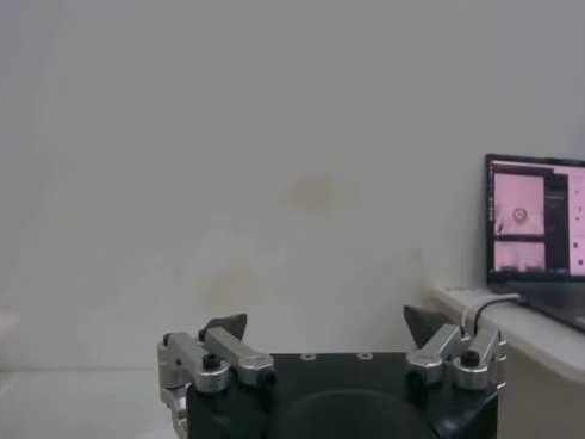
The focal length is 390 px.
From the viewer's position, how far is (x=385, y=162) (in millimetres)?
726

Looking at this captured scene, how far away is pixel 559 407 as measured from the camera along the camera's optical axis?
574mm

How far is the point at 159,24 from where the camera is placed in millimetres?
663

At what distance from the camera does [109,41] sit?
657 millimetres

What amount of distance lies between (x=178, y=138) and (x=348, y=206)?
32.0cm

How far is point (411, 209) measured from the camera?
738 millimetres

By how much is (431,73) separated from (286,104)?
0.286 m

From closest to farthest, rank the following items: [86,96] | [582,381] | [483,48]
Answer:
1. [582,381]
2. [86,96]
3. [483,48]

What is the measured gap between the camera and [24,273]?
65.0 centimetres

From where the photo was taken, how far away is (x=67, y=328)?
65.9 centimetres

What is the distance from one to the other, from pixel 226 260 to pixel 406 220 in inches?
13.47

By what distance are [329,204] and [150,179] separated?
0.311 m

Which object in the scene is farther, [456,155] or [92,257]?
[456,155]

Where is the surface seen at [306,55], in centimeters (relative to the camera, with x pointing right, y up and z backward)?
(2.6, 28.9, -69.6)

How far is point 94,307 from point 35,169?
9.63 inches

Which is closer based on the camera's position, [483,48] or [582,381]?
[582,381]

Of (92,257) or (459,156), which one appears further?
(459,156)

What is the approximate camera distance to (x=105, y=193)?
66.4 cm

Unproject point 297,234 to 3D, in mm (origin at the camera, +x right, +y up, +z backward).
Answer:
(9, -27, -707)

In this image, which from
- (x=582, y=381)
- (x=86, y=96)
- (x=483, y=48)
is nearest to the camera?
(x=582, y=381)

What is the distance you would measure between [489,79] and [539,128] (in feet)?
0.481

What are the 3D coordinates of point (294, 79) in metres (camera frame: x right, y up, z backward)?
(0.005, 0.246, -0.694)

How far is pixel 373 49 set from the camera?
0.713 metres
